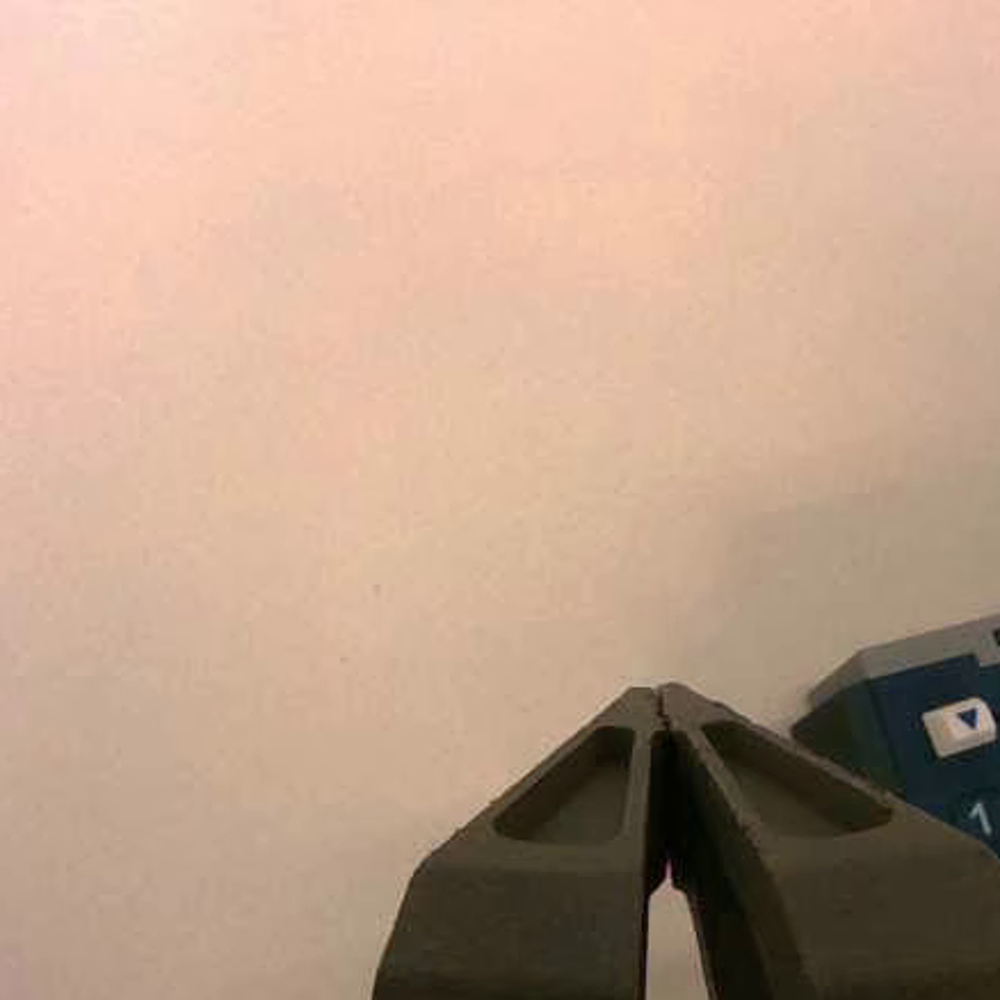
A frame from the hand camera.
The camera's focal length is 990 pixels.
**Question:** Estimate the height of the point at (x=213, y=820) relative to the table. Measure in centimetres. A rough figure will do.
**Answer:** Its height is 0 centimeters.

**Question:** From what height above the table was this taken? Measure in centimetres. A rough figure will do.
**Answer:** The camera is at 39 centimeters.

